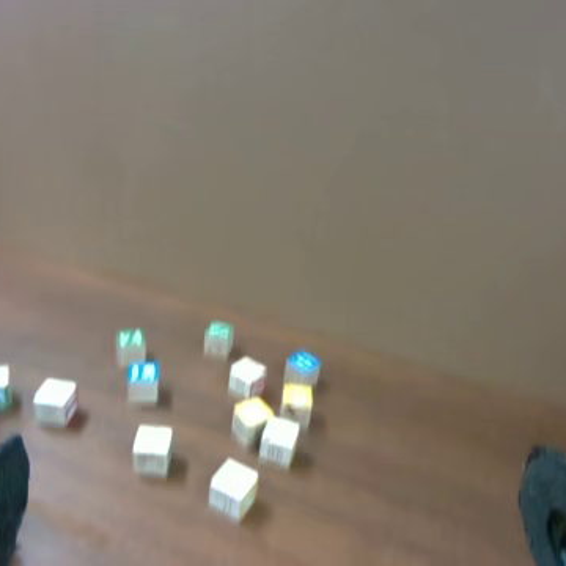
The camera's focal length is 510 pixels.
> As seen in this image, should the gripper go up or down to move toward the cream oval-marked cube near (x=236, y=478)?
down
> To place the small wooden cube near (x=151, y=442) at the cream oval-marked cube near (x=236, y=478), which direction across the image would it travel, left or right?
right
